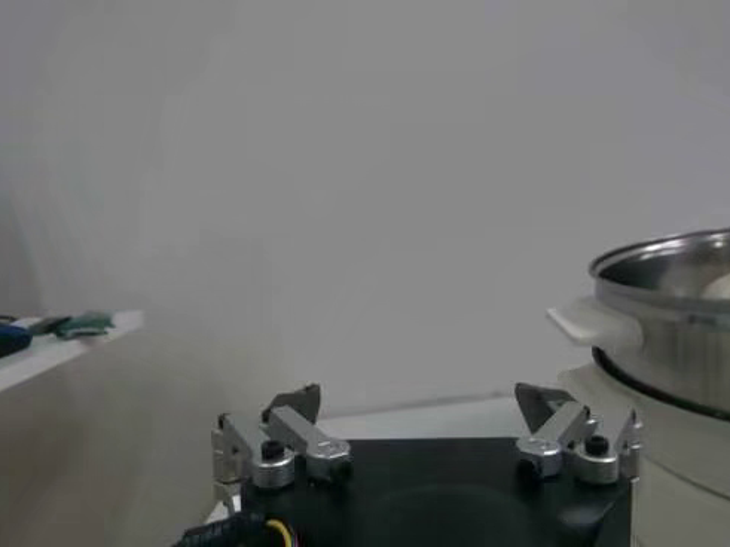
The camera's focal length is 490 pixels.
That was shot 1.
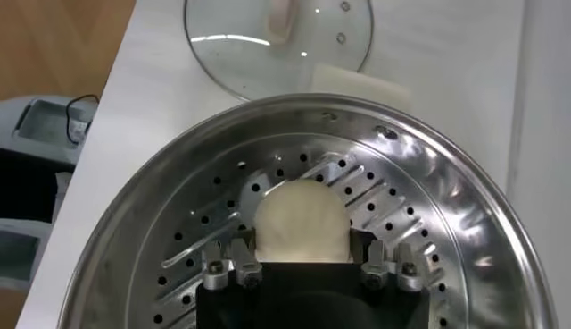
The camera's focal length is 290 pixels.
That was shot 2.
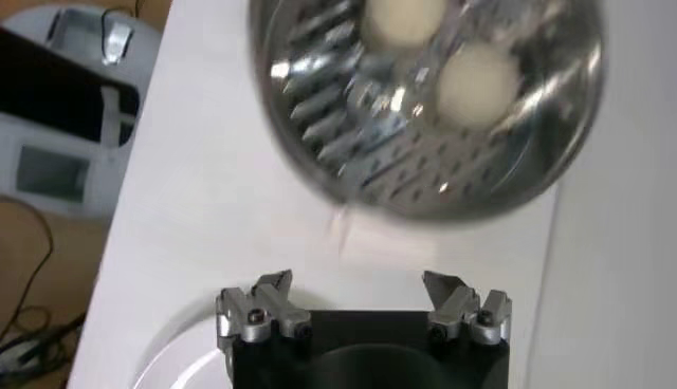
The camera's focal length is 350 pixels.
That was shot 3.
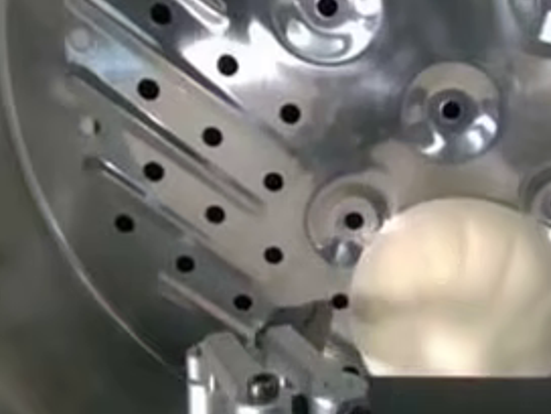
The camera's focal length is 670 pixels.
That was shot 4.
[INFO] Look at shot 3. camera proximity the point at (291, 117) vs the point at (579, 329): The point at (291, 117)
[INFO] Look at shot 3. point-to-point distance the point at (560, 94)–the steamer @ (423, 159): 13 cm
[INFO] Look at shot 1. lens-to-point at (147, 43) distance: 64 cm
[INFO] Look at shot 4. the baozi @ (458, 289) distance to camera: 22 cm
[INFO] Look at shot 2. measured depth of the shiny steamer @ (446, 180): 21 cm
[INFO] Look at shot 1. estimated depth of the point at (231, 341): 72 cm
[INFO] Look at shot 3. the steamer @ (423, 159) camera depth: 34 cm
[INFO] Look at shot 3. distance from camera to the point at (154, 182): 45 cm
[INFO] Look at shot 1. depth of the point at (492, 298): 67 cm
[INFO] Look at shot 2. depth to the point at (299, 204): 23 cm
